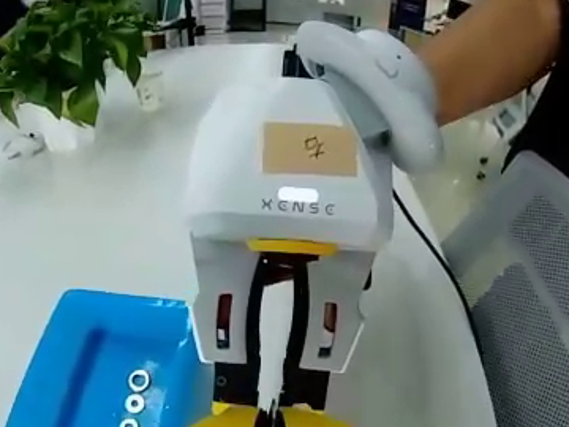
> Which direction in the image, down or up, should the leafy green potted plant be moved toward the tan sticker? Format: JSON
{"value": "down"}
> If the robot picked up the tan sticker and carried it to the leafy green potted plant, would that object end up farther from the camera or closer to it than where it started? Format: JSON
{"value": "farther"}
> To place the tan sticker at the leafy green potted plant, which direction across the image would it travel, left or right? Format: JSON
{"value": "left"}
